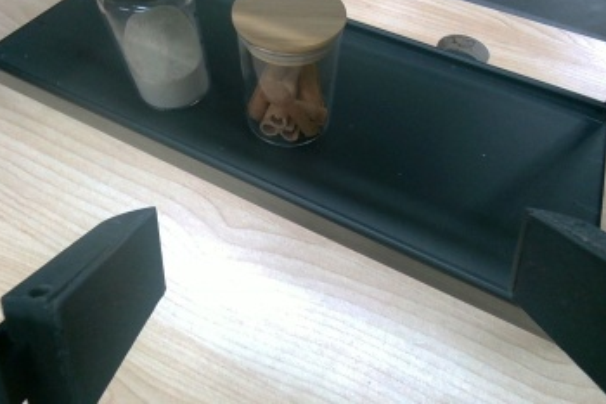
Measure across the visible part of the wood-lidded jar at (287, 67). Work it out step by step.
True size: about 5.7 cm
Edge pixels: (241, 67), (336, 67)
Apparent size = 336 - 241 = 95 px
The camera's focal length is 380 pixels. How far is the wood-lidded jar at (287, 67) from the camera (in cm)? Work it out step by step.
Distance from the camera = focal length * true size / apparent size = 380 * 5.7 / 95 = 22.8 cm
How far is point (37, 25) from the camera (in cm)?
33.0
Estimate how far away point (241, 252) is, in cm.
24.0
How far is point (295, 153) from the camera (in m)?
0.27
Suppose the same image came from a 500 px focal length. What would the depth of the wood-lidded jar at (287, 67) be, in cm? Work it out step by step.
Distance from the camera = focal length * true size / apparent size = 500 * 5.7 / 95 = 30.0 cm
